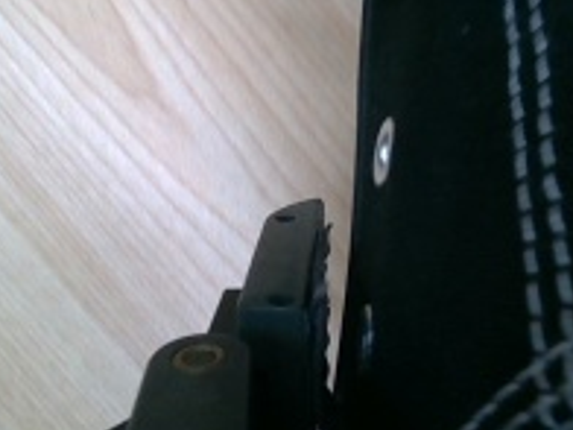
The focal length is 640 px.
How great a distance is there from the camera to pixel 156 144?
128 mm

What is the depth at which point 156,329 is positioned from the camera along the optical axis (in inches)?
5.12

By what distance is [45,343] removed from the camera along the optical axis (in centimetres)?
13.4

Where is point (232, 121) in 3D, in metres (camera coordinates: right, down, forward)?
(-0.010, -0.018, 0.125)

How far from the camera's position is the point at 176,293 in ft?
0.424

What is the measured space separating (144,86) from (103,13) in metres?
0.017

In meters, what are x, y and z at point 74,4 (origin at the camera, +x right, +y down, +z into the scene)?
(-0.041, -0.042, 0.129)

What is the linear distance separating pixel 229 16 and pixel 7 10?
45mm

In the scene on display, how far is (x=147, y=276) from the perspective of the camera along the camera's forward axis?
13.0cm

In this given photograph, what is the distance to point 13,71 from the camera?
132 millimetres

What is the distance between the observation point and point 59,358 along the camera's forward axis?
13.4cm

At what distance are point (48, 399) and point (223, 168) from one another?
60mm

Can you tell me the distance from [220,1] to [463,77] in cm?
8.0

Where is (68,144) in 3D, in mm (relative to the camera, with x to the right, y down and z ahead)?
(-43, -14, 131)

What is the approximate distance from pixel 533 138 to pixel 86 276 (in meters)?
0.105

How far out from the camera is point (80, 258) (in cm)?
13.2

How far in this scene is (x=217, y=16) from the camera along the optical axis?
12.5 cm
